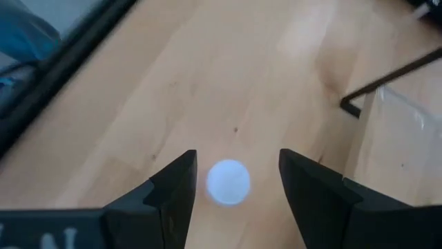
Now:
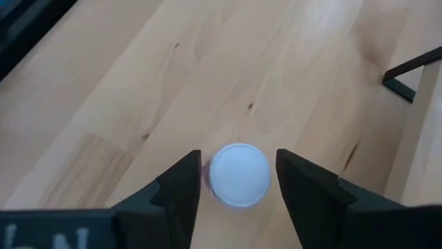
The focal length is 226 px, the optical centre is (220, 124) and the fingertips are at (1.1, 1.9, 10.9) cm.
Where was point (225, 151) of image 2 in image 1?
[217, 165]
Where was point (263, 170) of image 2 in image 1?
[243, 178]
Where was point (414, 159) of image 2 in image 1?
[357, 163]
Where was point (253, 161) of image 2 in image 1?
[238, 172]
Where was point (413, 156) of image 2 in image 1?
[356, 163]
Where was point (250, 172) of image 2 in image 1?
[235, 180]
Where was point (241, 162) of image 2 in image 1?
[229, 174]
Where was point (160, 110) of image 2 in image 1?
[165, 136]
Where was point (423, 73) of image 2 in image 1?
[365, 99]
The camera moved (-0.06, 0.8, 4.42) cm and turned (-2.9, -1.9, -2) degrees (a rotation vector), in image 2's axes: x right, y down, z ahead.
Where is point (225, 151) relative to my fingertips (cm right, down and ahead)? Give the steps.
In image 1: (217, 165)
Lens distortion: small
Corrected for the turn = (217, 165) rotated by (2.9, 1.9, 2) degrees = (223, 153)
Shift in x = 223 - 225 = -2 px, too small to triangulate
Estimated depth: about 9.2 cm
Right of the camera = (x - centre x) * depth / focal length = (225 - 220) * 9.2 / 226 = 0.2 cm
Down from the camera = (y - centre y) * depth / focal length = (151 - 124) * 9.2 / 226 = 1.1 cm
From the fingertips = (right, down, depth) - fingertips = (0.2, 1.1, 9.2) - (1.1, 1.9, 10.9) = (-0.9, -0.8, -1.7) cm
Between the fingers? maybe
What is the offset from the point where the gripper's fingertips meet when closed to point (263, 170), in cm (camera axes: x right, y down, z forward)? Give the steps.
In image 1: (243, 178)
Lens distortion: small
Corrected for the turn = (243, 178) rotated by (2.9, 1.9, 2) degrees = (249, 167)
Shift in x = 249 - 263 = -14 px
Pixels from centre = 249 - 220 = 29 px
Depth = (focal length * move right - pixels from centre * move ahead) / shift = (226 * (-0.06) - 29 * 4.42) / (-14) = (-13.56 - 128.18) / (-14) = -141.74 / (-14) = 10.1 cm
Right of the camera = (x - centre x) * depth / focal length = (263 - 220) * 10.1 / 226 = 1.9 cm
Down from the camera = (y - centre y) * depth / focal length = (170 - 124) * 10.1 / 226 = 2.1 cm
From the fingertips = (right, down, depth) - fingertips = (1.9, 2.1, 10.1) - (1.1, 1.9, 10.9) = (0.8, 0.2, -0.8) cm
Between the fingers? yes
